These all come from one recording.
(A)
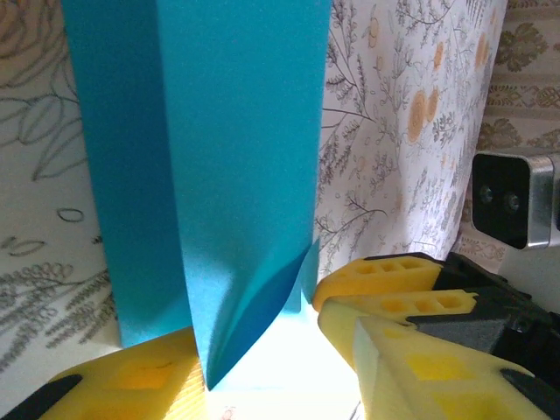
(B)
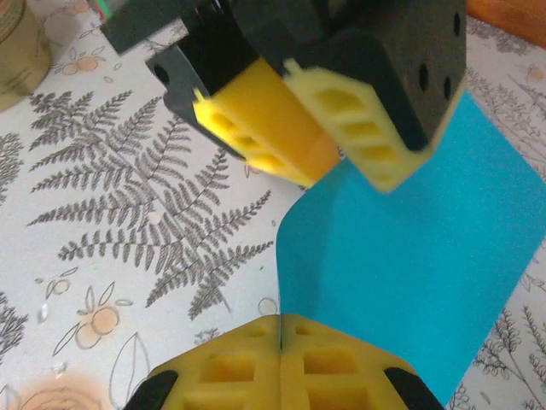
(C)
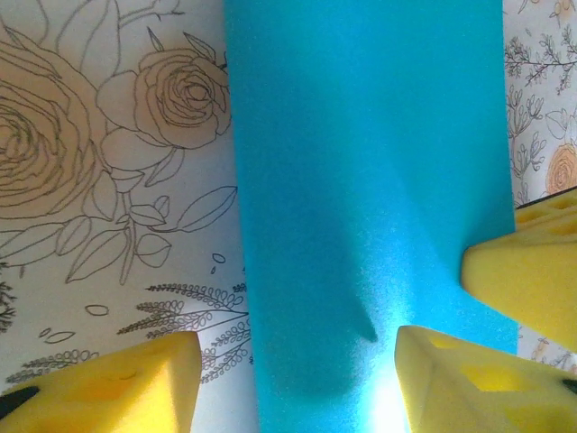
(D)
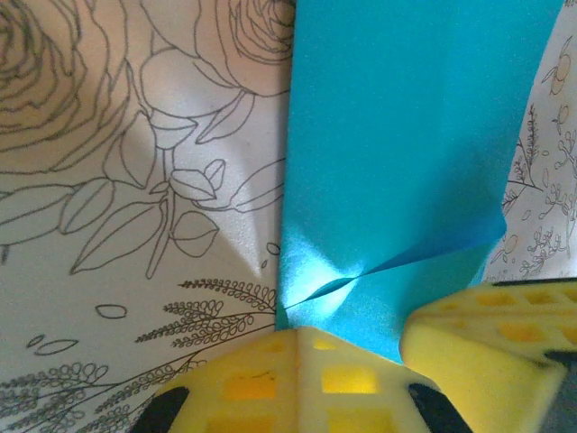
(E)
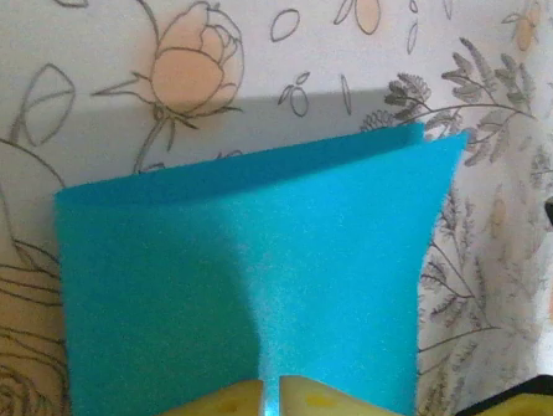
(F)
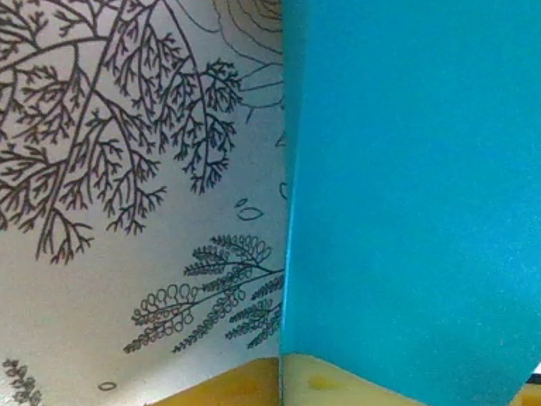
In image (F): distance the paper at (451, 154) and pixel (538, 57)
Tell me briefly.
I get 2.1 cm.

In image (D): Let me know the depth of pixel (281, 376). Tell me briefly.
Its depth is about 6.7 cm.

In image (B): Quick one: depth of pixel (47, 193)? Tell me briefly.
It's roughly 15.9 cm from the lens.

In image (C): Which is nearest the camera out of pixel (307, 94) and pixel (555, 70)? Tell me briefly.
Pixel (307, 94) is in front.

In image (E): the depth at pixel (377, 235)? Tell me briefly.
The camera is 11.3 cm from pixel (377, 235).

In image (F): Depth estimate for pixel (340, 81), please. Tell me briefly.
Roughly 9.8 cm from the viewpoint.

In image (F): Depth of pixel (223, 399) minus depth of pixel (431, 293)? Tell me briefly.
Looks like -3.2 cm.

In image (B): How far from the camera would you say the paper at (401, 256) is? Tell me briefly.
It's roughly 14.5 cm from the lens.

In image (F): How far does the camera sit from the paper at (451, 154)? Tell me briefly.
I'd estimate 9.8 cm.

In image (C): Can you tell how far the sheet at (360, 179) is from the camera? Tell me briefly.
10.3 cm, roughly.

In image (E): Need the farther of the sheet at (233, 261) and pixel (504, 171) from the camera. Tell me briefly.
Probably pixel (504, 171).

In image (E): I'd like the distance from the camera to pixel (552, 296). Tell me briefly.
The camera is 23.6 cm from pixel (552, 296).

